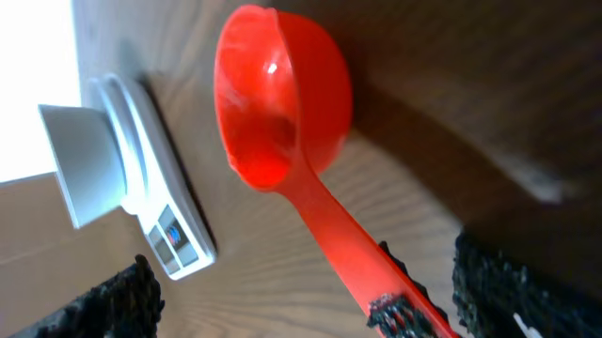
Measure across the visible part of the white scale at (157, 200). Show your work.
True span ~ 20.4 cm
Edge pixels: (104, 77), (189, 274)
Span in pixels = sqrt((189 - 104)**2 + (274 - 77)**2) = 215 px
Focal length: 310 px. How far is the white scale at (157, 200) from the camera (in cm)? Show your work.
Distance = focal length * true span / span in pixels = 310 * 20.4 / 215 = 29.4 cm
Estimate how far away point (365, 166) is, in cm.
11.9
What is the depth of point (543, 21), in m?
0.07
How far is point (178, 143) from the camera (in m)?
0.27
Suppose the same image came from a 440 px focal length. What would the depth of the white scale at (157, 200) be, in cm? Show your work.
Distance = focal length * true span / span in pixels = 440 * 20.4 / 215 = 41.7 cm
